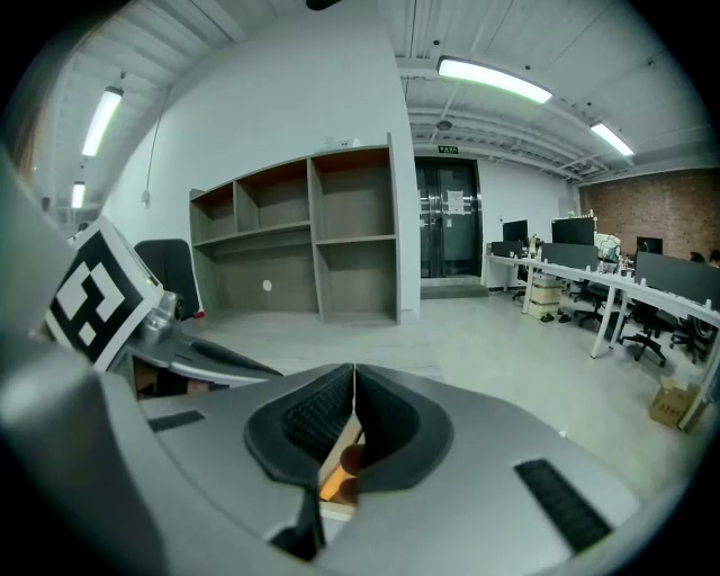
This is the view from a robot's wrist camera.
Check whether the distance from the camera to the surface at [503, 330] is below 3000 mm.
Yes
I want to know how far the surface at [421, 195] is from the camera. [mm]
2925 mm
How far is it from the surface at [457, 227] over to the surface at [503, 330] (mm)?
2128 mm
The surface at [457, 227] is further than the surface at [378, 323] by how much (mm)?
2405 mm
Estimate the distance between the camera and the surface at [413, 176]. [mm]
535 mm
